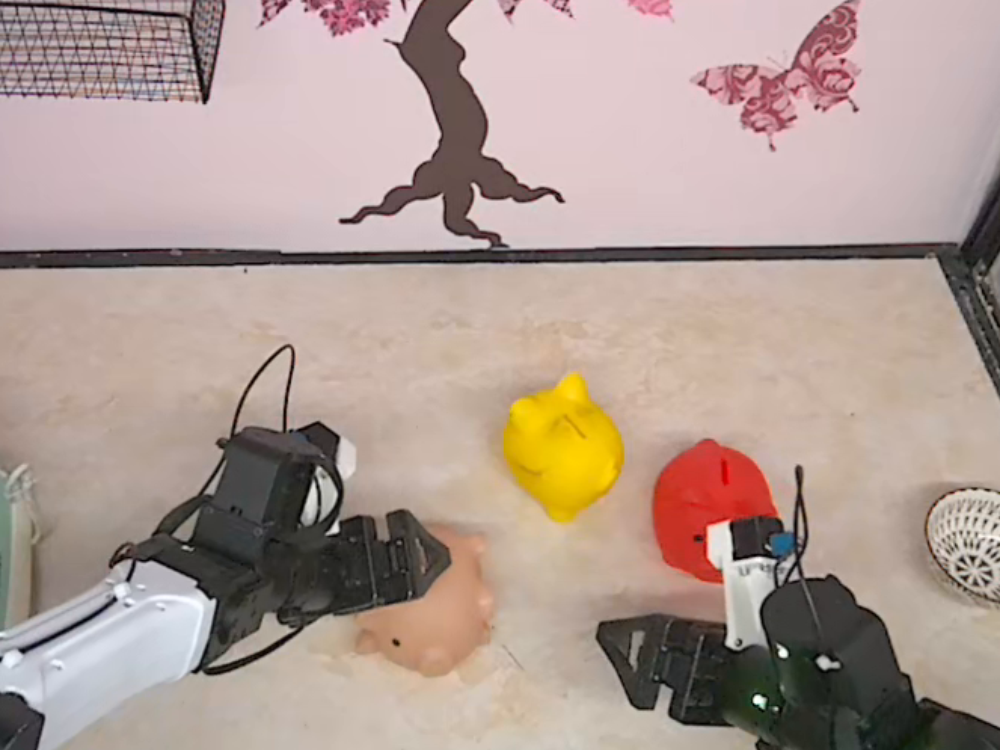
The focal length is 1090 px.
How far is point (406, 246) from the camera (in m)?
1.267
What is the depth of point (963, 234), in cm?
126.9
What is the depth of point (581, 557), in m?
1.007
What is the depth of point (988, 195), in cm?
122.5
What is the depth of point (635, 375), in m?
1.136
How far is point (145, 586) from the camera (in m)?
0.622
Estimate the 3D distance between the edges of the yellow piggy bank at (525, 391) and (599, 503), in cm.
11.9
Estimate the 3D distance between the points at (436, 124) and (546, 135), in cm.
12.2
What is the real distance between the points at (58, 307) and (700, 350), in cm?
69.6
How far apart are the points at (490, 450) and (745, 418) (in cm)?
26.4
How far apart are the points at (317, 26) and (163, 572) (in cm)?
61.2
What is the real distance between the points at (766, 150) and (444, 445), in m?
0.493
